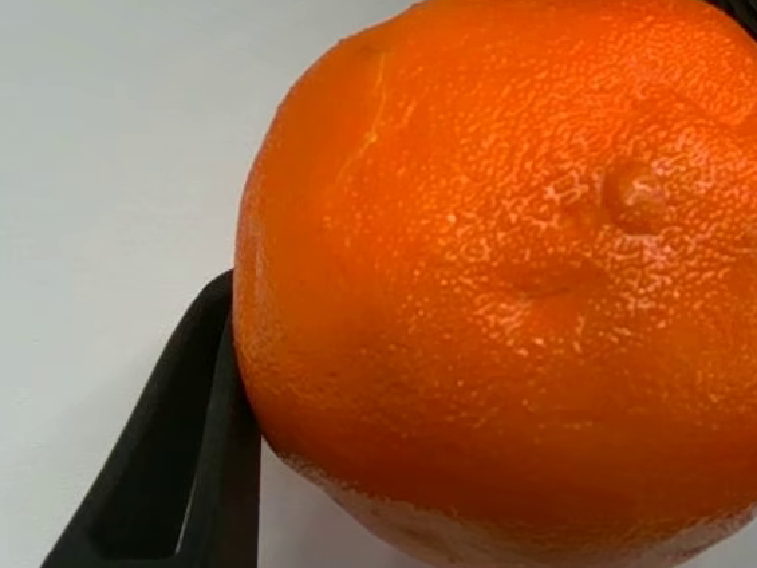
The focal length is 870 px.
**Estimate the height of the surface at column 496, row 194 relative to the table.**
83 millimetres.

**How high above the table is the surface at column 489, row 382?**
79 millimetres.

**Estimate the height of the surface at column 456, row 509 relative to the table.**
68 millimetres.

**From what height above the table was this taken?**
150 millimetres.

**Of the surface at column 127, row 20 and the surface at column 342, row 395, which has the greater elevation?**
The surface at column 342, row 395.

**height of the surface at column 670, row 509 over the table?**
72 millimetres.

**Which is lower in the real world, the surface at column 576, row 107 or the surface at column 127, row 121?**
The surface at column 127, row 121.

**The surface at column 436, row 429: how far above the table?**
75 millimetres.

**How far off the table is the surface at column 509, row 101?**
84 millimetres.

